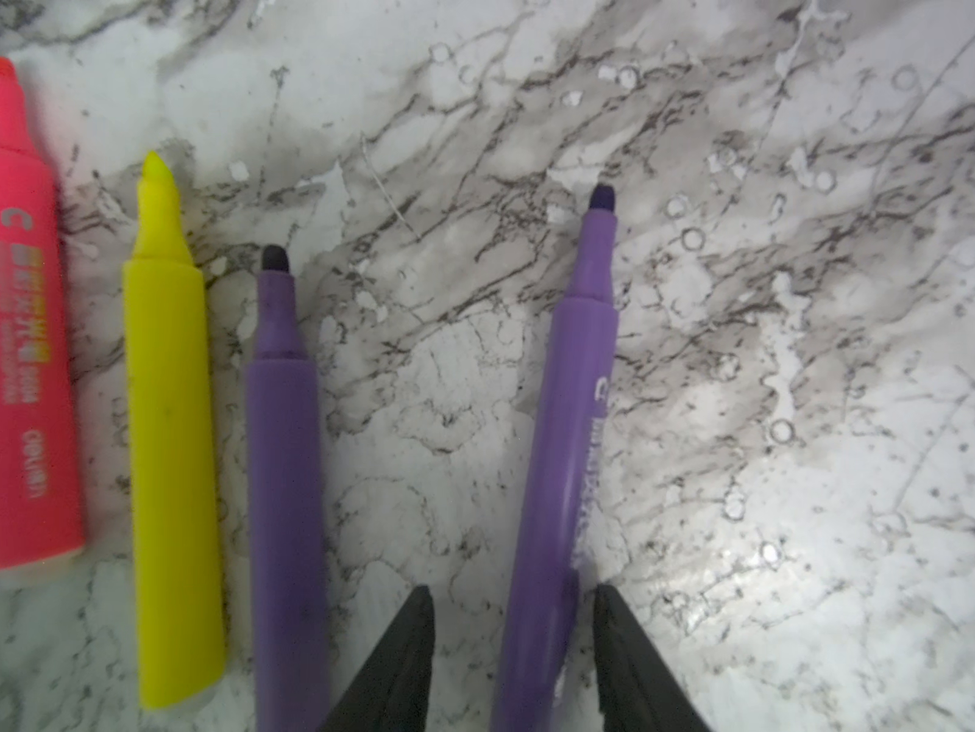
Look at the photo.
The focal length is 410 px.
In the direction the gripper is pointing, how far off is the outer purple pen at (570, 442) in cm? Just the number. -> 0.8
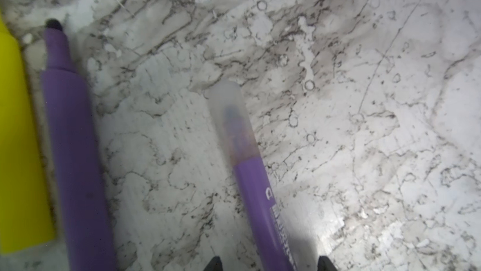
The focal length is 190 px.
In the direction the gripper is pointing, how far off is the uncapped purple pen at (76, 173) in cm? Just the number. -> 1.2
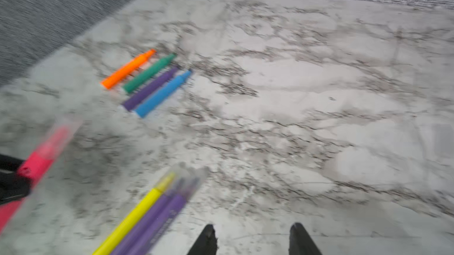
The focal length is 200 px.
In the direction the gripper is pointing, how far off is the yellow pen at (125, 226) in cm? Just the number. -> 8.4
